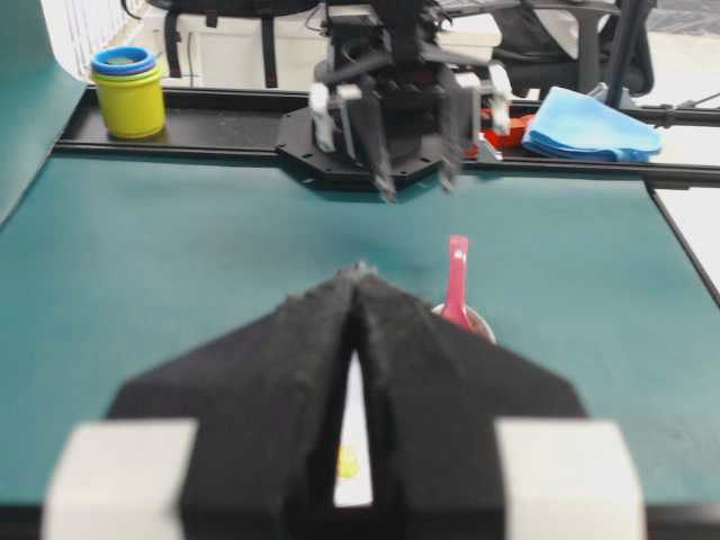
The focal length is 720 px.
[request] At which pixel can you see the blue cloth, and how far away, in mm? Write "N/A" for anything that's not in the picture.
[reply] x=591, y=125, 894 mm
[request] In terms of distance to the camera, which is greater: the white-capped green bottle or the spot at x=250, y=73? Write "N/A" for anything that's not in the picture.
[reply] N/A
